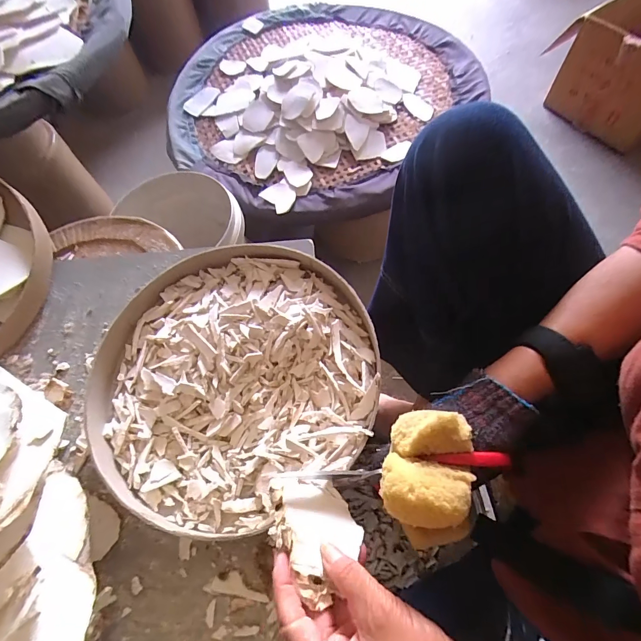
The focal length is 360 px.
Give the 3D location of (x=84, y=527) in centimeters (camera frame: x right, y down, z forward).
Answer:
(-20.4, 17.9, 31.1)

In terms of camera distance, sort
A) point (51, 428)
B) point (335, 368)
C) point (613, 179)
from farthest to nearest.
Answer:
1. point (613, 179)
2. point (335, 368)
3. point (51, 428)

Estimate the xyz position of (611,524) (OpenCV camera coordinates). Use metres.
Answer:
(0.208, 0.146, 0.258)

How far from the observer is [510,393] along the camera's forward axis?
274 mm

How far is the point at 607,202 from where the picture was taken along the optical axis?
40.82 inches

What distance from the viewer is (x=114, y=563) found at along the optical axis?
0.347m

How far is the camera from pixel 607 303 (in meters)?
0.276

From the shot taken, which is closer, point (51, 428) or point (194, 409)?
point (51, 428)

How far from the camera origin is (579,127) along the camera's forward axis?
3.701 feet

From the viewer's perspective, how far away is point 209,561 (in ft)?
1.114

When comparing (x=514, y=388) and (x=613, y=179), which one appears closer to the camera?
(x=514, y=388)

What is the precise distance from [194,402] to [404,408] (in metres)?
0.289

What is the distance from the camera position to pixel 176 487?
1.168 feet

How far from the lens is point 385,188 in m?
0.794

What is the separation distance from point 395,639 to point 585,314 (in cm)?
26.3

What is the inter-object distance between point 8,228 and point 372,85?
2.619ft

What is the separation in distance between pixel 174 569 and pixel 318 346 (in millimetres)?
253

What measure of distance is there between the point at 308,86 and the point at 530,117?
0.813 m

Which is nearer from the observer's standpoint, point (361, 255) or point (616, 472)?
point (616, 472)

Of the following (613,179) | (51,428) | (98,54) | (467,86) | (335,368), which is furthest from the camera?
(613,179)

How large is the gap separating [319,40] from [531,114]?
754mm

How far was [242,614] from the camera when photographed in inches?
12.63

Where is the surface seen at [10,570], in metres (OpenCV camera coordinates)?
(-0.222, 0.179, 0.258)
